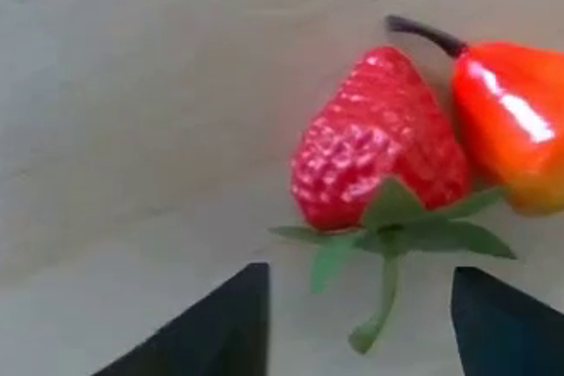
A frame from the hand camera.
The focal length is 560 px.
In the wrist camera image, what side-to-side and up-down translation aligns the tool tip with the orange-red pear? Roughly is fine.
right 3 centimeters and up 4 centimeters

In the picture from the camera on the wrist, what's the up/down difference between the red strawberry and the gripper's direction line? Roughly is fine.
up 3 centimeters

